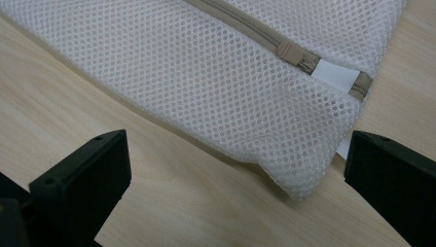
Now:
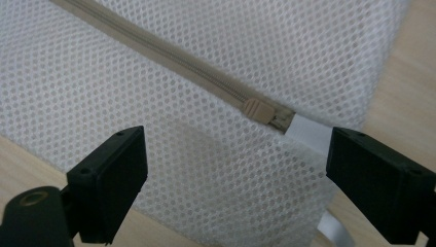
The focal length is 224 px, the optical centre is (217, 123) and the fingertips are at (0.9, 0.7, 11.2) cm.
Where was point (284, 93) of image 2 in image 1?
[311, 41]
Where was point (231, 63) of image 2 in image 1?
[268, 15]
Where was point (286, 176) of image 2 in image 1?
[311, 107]
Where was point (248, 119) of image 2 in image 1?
[280, 61]
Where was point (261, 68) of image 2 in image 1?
[293, 20]
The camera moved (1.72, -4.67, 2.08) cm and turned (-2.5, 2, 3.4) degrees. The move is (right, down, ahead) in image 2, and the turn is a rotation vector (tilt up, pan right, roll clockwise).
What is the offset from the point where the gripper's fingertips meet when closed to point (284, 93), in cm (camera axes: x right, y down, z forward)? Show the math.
In image 1: (311, 41)
Lens distortion: small
With the camera's turn undone = (311, 41) rotated by (2.5, -2, -3.4) degrees = (298, 26)
Shift in y = 26 − 93 = -67 px
Pixels from centre = 26 − 123 = -97 px
Depth = (focal length × move down − pixels from centre × move ahead) ÷ shift = (224 × (-4.67) − (-97) × 2.08) ÷ (-67) = (-1046.08 − (-201.76)) ÷ (-67) = -844.32 ÷ (-67) = 12.6 cm
Right of the camera = (x − centre x) × depth ÷ focal length = (284 − 217) × 12.6 ÷ 224 = 3.8 cm
Down from the camera = (y − centre y) × depth ÷ focal length = (93 − 123) × 12.6 ÷ 224 = -1.7 cm
From the fingertips = (right, down, depth) − fingertips = (3.8, -1.7, 12.6) − (0.9, 0.7, 11.2) = (2.9, -2.4, 1.4) cm
Would closing now pinch that exact spot? no
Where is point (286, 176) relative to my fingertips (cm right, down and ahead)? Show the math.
In image 1: (311, 107)
Lens distortion: small
With the camera's turn undone = (311, 107) rotated by (2.5, -2, -3.4) degrees = (301, 92)
Shift in y = 92 − 176 = -84 px
Pixels from centre = 92 − 123 = -31 px
Depth = (focal length × move down − pixels from centre × move ahead) ÷ shift = (224 × (-4.67) − (-31) × 2.08) ÷ (-84) = (-1046.08 − (-64.48)) ÷ (-84) = -981.6 ÷ (-84) = 11.7 cm
Right of the camera = (x − centre x) × depth ÷ focal length = (286 − 217) × 11.7 ÷ 224 = 3.6 cm
Down from the camera = (y − centre y) × depth ÷ focal length = (176 − 123) × 11.7 ÷ 224 = 2.8 cm
From the fingertips = (right, down, depth) − fingertips = (3.6, 2.8, 11.7) − (0.9, 0.7, 11.2) = (2.7, 2.1, 0.5) cm
Would closing now pinch that exact spot? no
